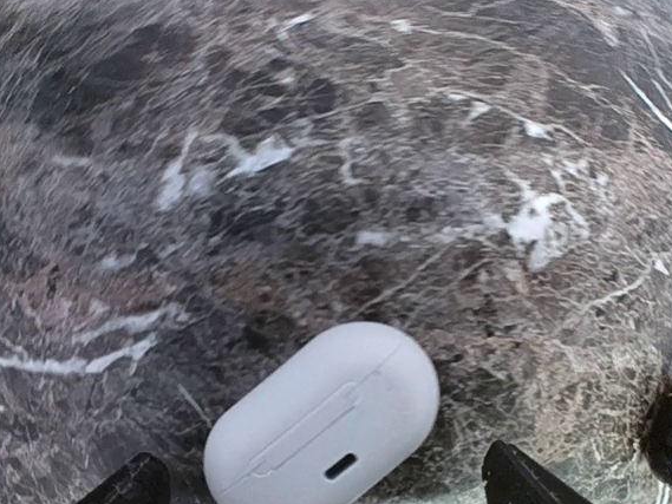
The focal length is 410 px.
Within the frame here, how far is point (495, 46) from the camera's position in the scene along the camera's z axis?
134mm

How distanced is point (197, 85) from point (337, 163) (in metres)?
0.055

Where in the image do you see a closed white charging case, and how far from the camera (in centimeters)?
(323, 426), 8.7 centimeters

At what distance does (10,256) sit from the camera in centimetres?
10.9

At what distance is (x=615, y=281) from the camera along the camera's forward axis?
0.123m

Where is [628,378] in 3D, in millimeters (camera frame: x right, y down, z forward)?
(109, 45, 118)

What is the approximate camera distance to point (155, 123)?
0.394ft

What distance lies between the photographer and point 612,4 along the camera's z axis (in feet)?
0.481

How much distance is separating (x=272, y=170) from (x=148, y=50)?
0.227 ft

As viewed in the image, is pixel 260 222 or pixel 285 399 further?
pixel 260 222

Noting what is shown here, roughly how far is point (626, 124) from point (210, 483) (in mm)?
195

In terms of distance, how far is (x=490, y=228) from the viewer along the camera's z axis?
0.400 feet

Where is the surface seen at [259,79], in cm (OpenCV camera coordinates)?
(-2.5, -5.7, 12.4)

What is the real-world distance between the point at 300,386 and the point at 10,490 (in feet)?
0.407

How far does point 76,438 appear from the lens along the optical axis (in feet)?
0.336

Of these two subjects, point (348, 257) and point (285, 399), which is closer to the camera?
point (285, 399)

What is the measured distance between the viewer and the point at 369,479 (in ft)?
0.290
